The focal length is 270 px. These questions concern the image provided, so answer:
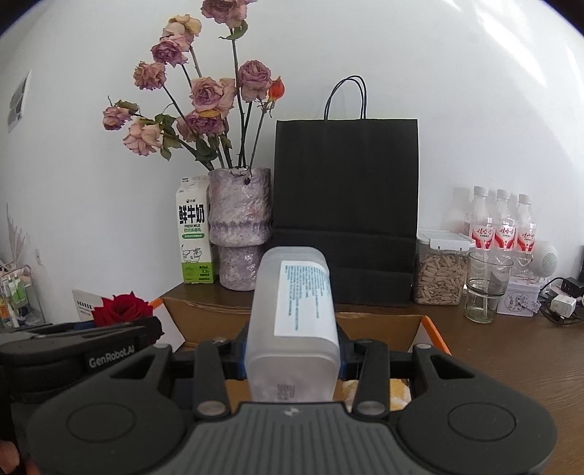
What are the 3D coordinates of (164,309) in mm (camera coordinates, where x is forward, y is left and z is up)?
(326, 168, -60)

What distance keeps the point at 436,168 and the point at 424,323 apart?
0.375m

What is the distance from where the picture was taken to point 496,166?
0.439 m

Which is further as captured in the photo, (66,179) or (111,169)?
(66,179)

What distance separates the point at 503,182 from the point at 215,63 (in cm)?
73.3

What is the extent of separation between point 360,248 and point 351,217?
0.055 metres

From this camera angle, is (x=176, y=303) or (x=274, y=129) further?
(x=274, y=129)

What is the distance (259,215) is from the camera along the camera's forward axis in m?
0.503

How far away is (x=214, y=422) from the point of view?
0.169 feet

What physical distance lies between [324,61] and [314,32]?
91 mm

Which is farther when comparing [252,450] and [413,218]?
[413,218]

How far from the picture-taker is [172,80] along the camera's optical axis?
552 mm

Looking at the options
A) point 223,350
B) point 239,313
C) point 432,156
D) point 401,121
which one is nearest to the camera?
point 223,350

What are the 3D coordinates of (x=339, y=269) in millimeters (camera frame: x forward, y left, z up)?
(478, -82, -10)

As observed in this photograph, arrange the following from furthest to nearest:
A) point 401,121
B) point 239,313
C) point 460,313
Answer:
1. point 460,313
2. point 401,121
3. point 239,313

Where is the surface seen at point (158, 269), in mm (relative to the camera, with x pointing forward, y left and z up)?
(732, 396, -16)

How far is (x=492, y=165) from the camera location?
1.447 feet

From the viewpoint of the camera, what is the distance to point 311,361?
3.51 inches

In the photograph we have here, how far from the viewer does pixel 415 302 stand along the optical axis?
470mm

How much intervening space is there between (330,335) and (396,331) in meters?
0.223

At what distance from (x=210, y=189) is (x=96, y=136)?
2.006ft

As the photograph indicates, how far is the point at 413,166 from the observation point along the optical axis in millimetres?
388

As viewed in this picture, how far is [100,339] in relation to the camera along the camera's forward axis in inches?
4.10
